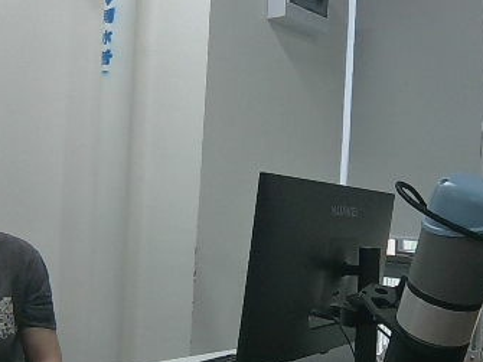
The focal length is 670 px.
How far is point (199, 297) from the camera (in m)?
2.46
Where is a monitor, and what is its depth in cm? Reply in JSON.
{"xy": [317, 245], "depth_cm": 119.9}
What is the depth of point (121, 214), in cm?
263.9
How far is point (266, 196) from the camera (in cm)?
103.5
